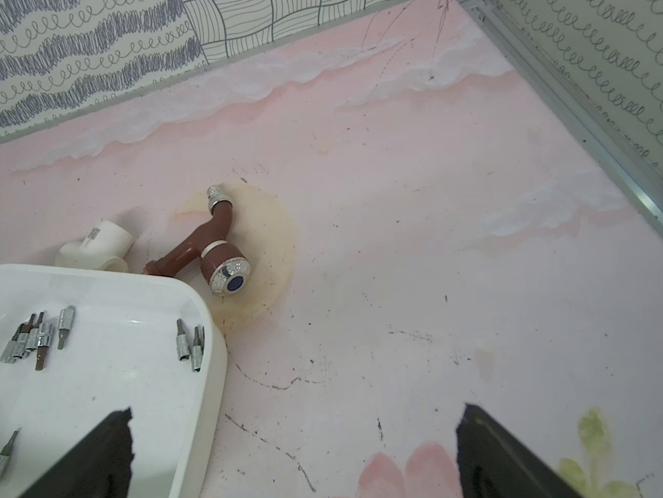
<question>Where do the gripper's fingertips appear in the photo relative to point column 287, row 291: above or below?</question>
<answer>below</answer>
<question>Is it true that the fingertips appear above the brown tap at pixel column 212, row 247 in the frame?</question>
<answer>nope</answer>
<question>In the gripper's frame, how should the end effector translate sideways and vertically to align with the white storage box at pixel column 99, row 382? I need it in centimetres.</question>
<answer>left by 16.4 centimetres, then down by 15.2 centimetres</answer>
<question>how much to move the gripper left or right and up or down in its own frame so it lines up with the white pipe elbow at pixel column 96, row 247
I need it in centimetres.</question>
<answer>left by 18.3 centimetres, then down by 7.0 centimetres</answer>
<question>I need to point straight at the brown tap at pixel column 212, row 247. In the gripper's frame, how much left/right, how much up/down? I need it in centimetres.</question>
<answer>left by 7.0 centimetres, then down by 5.9 centimetres</answer>
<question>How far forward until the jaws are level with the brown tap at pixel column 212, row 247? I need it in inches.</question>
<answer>7.8 inches</answer>
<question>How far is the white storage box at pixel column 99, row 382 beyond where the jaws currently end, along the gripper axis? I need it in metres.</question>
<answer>0.144 metres</answer>
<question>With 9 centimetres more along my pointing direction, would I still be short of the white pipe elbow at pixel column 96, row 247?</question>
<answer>yep</answer>
